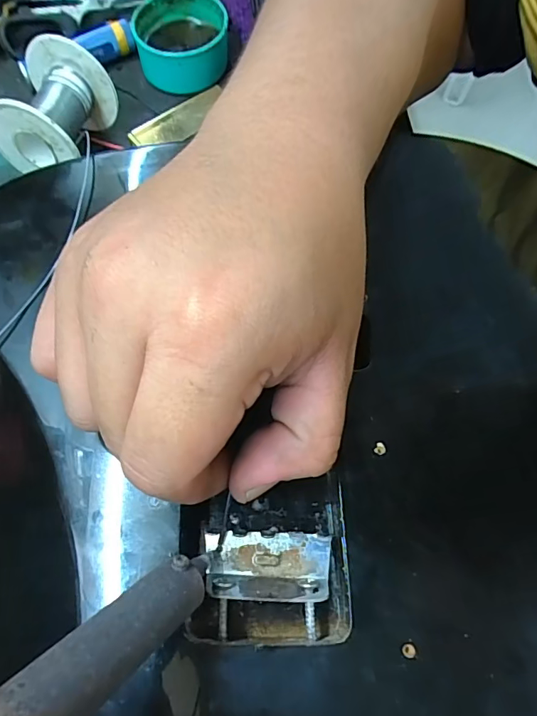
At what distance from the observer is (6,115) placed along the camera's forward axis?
0.239m

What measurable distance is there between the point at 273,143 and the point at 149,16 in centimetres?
24.3

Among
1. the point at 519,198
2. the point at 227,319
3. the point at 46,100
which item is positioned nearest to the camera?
the point at 227,319

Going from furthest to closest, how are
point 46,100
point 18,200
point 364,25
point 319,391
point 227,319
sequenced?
point 46,100, point 18,200, point 364,25, point 319,391, point 227,319

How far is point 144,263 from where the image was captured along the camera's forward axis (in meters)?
0.112

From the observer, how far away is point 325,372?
0.468ft

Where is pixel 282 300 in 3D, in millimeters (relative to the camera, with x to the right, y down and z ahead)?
(3, -14, 114)

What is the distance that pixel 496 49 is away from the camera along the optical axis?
29.4cm

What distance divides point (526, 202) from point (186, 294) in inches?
11.35

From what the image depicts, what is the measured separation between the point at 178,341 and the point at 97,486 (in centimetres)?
8.3

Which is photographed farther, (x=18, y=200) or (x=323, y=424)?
(x=18, y=200)

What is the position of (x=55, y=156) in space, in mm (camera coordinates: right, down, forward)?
(-120, -111, 255)

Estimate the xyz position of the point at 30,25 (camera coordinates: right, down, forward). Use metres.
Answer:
(-0.159, -0.219, 0.310)

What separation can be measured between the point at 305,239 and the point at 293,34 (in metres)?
0.102

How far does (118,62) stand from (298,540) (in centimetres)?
33.4

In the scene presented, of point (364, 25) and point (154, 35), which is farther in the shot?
point (154, 35)

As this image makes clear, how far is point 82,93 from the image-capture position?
26.9cm

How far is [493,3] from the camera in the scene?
10.69 inches

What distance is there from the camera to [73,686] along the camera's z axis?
85mm

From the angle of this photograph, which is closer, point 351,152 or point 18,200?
point 351,152

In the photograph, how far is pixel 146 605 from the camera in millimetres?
111

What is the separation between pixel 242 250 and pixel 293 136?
0.058 meters

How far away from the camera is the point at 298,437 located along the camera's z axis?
0.144m
